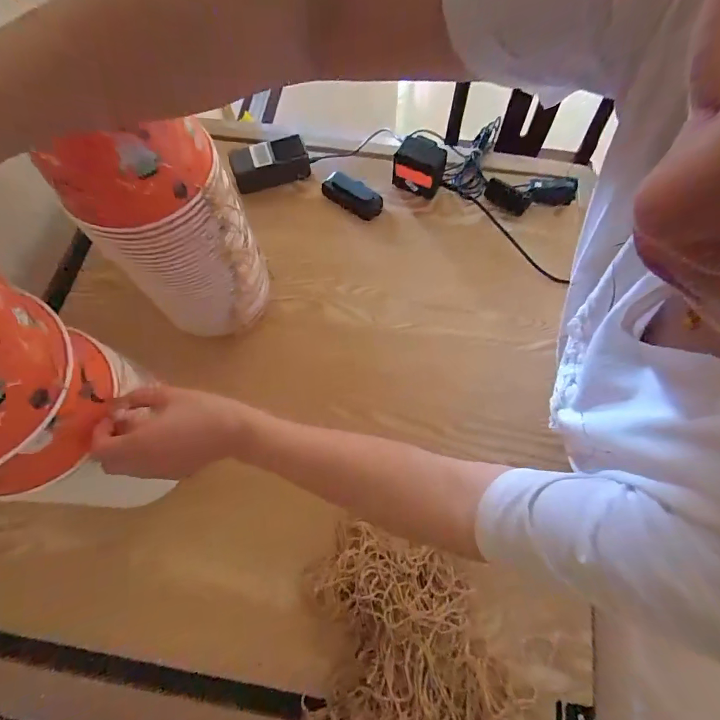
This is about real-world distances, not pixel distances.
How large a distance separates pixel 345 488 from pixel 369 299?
353 mm

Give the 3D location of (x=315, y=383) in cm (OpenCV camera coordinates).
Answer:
(-6.7, 3.6, 62.1)

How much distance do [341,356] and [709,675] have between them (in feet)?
2.151

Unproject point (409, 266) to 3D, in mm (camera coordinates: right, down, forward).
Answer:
(81, -153, 674)

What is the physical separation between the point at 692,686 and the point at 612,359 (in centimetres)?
56.1

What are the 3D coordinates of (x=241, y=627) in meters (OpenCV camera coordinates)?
(-0.138, 0.310, 0.479)

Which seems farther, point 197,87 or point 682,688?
point 682,688

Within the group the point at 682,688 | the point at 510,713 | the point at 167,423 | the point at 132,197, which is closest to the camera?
the point at 167,423

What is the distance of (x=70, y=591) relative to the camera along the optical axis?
485 millimetres

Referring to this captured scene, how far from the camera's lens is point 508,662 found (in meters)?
0.478

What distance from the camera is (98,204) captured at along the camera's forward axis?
1.227ft

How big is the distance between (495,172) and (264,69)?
22.46 inches

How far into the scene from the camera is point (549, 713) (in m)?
0.456

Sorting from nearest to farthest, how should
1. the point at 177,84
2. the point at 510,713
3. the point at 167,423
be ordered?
the point at 177,84 → the point at 167,423 → the point at 510,713

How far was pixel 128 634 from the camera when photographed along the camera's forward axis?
468mm

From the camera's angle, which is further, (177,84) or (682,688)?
(682,688)

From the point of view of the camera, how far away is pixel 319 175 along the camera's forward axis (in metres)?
0.723

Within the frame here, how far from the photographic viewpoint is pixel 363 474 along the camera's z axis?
38.2 cm

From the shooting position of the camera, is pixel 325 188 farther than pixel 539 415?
Yes

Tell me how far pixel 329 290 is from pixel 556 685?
1.921ft

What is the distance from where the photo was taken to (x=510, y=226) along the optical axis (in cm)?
70.3

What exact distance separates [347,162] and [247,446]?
575mm

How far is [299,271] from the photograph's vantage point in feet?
2.200
